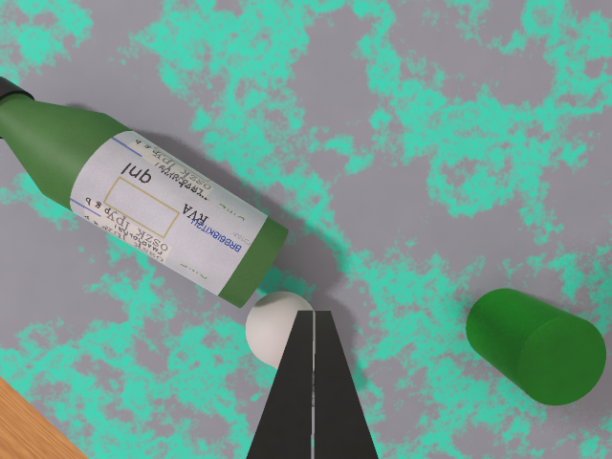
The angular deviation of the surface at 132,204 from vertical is 89°.
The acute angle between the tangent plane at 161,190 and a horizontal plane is 26°.
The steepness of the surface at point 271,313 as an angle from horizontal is 49°.
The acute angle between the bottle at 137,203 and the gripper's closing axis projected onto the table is 33°.
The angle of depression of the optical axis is 81°.
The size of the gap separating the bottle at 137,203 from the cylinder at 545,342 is 153 mm.
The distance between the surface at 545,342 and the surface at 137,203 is 242 mm.
